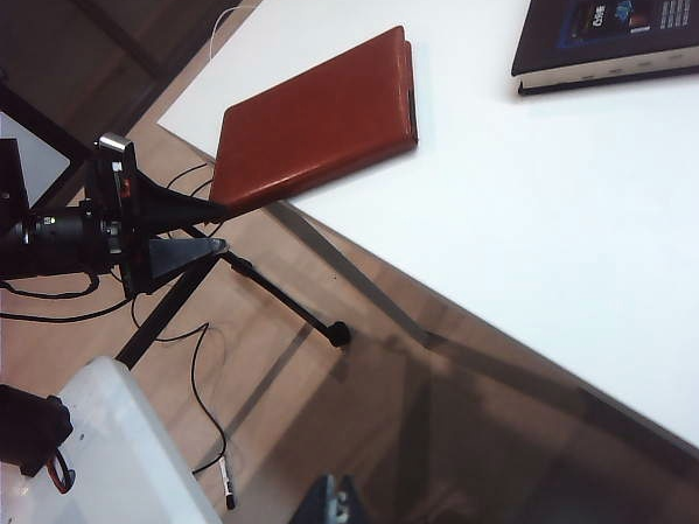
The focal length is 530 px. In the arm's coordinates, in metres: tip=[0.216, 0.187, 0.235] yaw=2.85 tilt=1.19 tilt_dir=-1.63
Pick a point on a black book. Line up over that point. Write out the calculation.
Black book: at (581, 37)
Going straight down, the gripper lands: below the image
Gap right in the image ≈ 0.063 m
Gap up in the image ≈ 0.331 m
Image right, in the arm's axes = (cos(yaw), sin(yaw)) = (cos(2.85), sin(2.85)) = (-0.958, 0.287)
Image up, in the arm's axes = (-sin(yaw), cos(yaw)) = (-0.287, -0.958)
Move = gap right × image right + gap up × image up = 0.063 × (-0.958, 0.287) + 0.331 × (-0.287, -0.958) = (-0.155, -0.299) m
Goal = tip + move = (0.216, 0.187) + (-0.155, -0.299) = (0.061, -0.112) m
Distance to move = √((-0.155)² + (-0.299)²) = 0.337 m
Lined up to begin with (within 0.02 m)? 0.337 ≥ 0.02, so no
